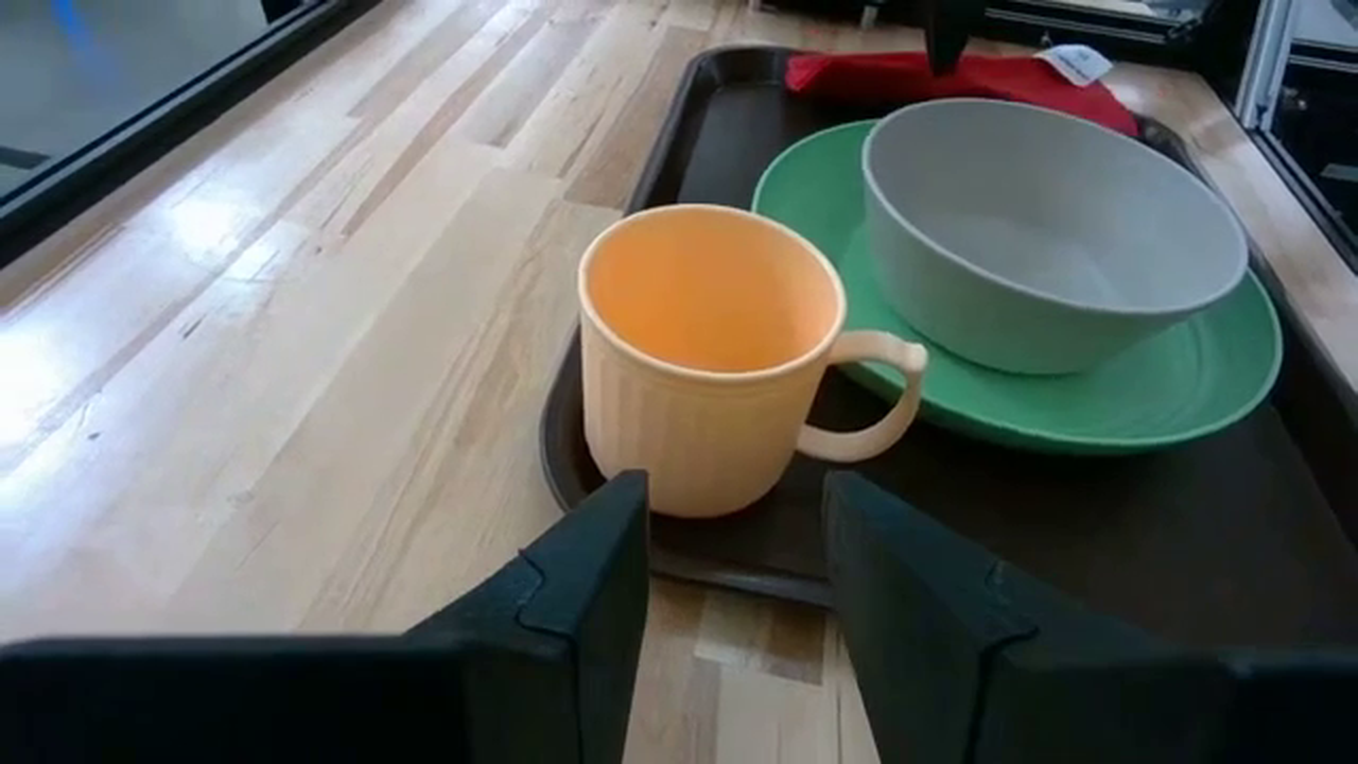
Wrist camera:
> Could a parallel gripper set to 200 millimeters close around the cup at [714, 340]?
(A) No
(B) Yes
(B)
